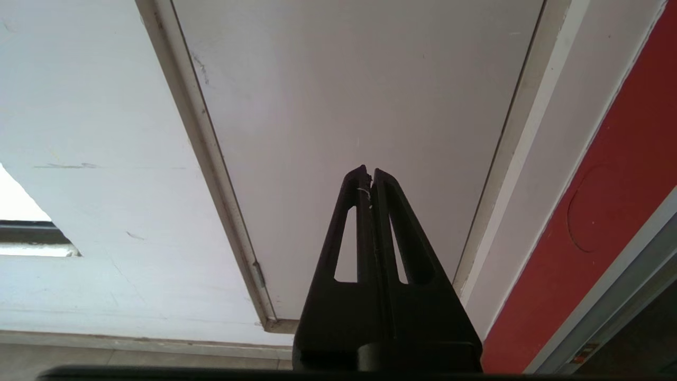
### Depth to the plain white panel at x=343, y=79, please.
20.9 inches

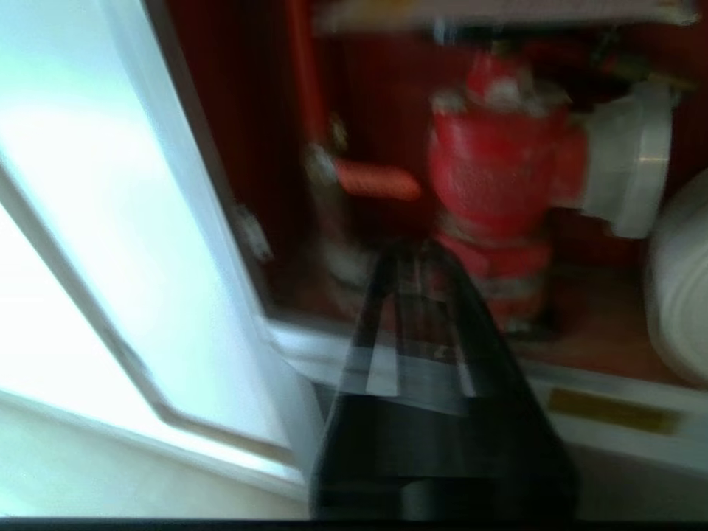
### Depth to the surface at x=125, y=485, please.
55.0 inches

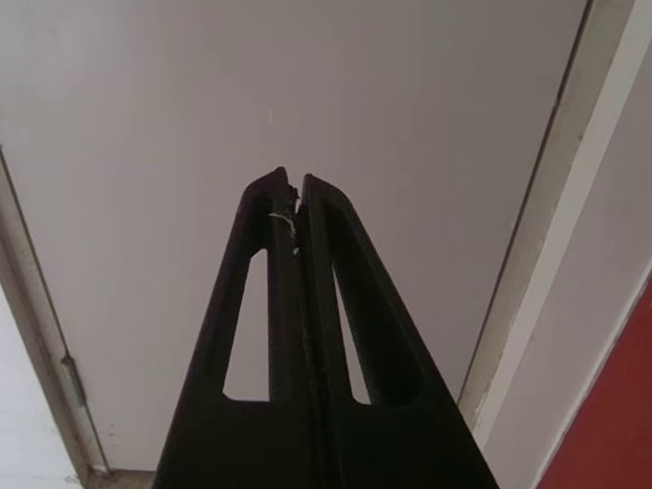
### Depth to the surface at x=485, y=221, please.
27.5 inches

